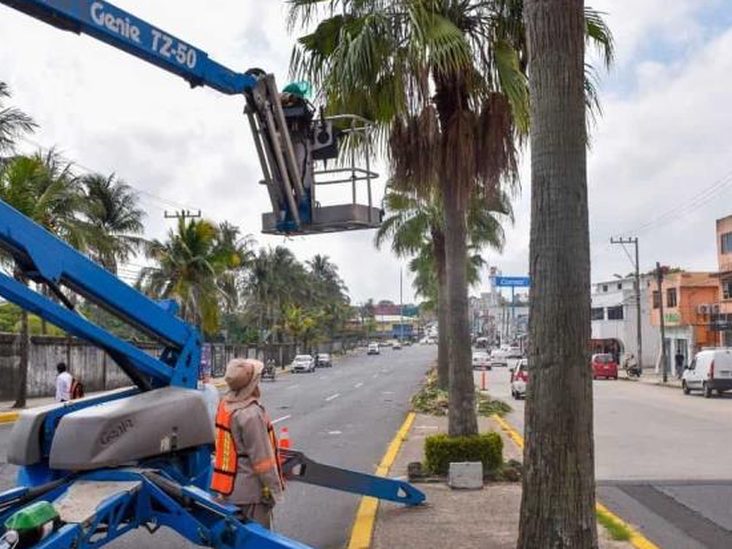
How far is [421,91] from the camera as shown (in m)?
10.0

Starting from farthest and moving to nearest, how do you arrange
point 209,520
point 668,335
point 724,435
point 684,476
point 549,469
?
point 668,335, point 724,435, point 684,476, point 209,520, point 549,469

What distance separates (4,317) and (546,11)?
5780 centimetres

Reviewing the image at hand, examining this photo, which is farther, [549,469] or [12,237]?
[12,237]

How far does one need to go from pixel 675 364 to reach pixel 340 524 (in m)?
44.0

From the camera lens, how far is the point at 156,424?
6.16 metres

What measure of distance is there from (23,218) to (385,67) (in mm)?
5605

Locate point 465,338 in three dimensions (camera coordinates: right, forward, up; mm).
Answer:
(1289, 11018, -829)

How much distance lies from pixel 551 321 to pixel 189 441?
336 cm

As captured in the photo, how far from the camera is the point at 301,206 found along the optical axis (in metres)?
7.49

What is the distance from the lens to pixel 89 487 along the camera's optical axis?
5.65m

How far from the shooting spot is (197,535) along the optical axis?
526cm

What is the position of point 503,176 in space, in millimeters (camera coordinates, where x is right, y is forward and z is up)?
(1759, 10796, 1258)

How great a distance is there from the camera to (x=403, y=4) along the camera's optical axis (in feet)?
32.7

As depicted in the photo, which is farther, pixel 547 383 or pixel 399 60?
pixel 399 60

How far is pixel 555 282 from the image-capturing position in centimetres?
437

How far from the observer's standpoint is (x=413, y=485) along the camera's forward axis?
9.55 m

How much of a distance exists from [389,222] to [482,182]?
22.4 m

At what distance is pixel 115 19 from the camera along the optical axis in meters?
6.32

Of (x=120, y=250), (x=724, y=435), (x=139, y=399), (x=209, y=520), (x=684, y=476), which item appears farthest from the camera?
(x=120, y=250)

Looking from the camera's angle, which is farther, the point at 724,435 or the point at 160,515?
the point at 724,435

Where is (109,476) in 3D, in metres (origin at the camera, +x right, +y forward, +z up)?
(-1.70, 5.65, -1.34)

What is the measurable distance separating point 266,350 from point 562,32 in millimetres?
63582
